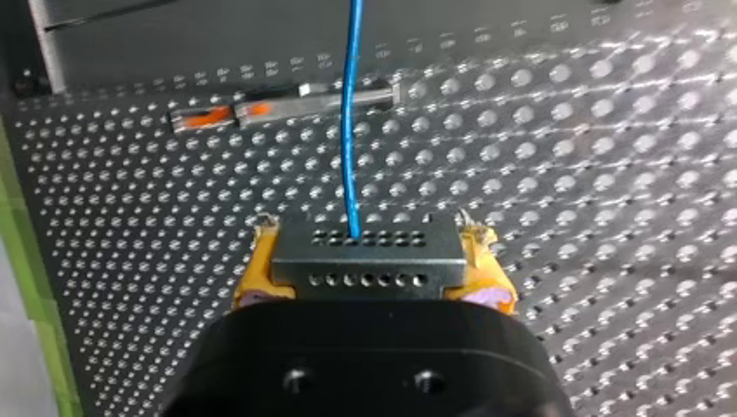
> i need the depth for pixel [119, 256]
about 0.462 m
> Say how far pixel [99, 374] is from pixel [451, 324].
about 0.531 m
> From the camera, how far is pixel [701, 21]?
about 0.269 m
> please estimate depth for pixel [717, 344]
about 0.307 m
